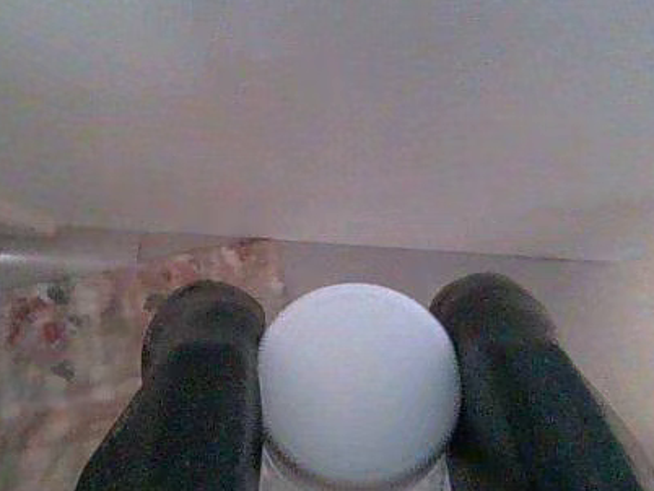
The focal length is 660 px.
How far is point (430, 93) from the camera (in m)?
0.232
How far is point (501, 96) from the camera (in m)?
0.229
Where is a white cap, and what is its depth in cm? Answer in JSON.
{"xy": [357, 363], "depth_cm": 8.2}
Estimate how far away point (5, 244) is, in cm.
67.4
